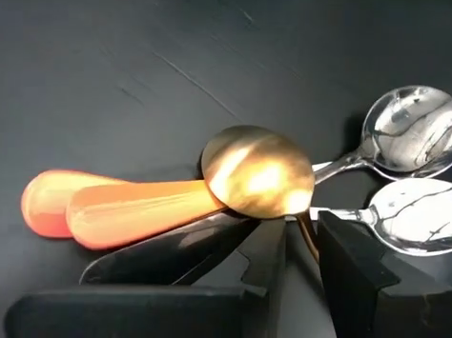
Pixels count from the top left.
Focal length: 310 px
Compute the left/right, up/down and forward/back components of the move to the utensil at pixel x=412, y=122, in the hand frame. I need it in cm. Use signs: + is right and up and forward.
Answer: 5.1, 2.9, 3.5
